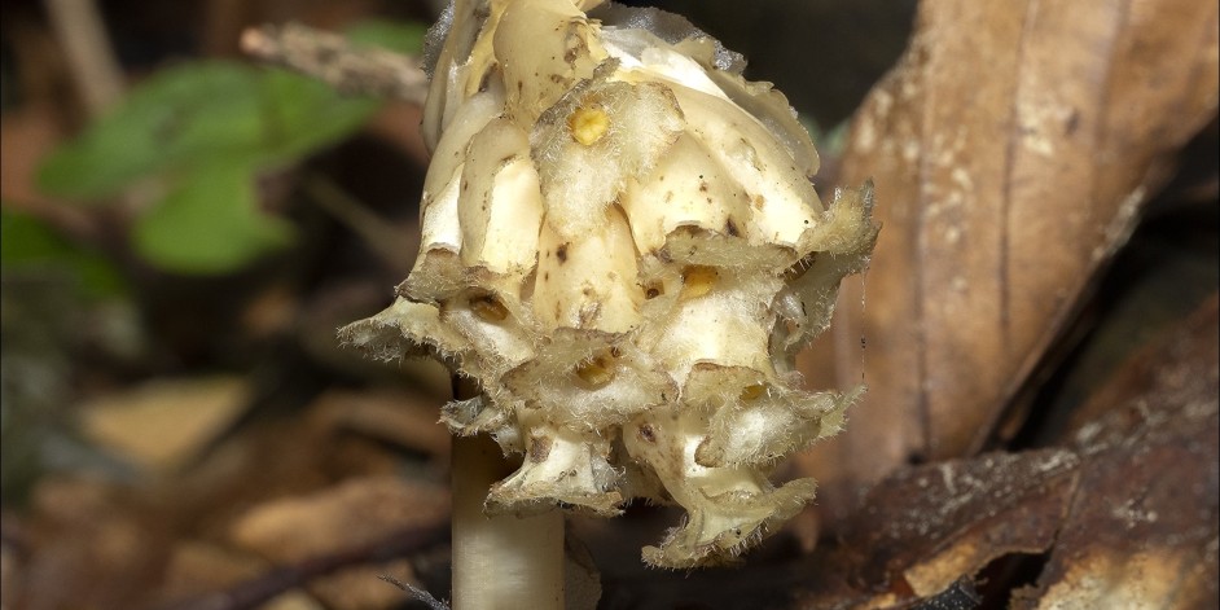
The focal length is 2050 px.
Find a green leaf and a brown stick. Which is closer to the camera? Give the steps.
Green leaf: pixel (202, 127), depth ≈ 19.5 cm
Brown stick: pixel (338, 61), depth ≈ 15.3 cm
Compare the depths: 15.3 < 19.5
Closer to the camera: brown stick
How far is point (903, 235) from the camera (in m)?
0.14
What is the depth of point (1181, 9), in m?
0.13
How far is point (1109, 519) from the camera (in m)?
0.12
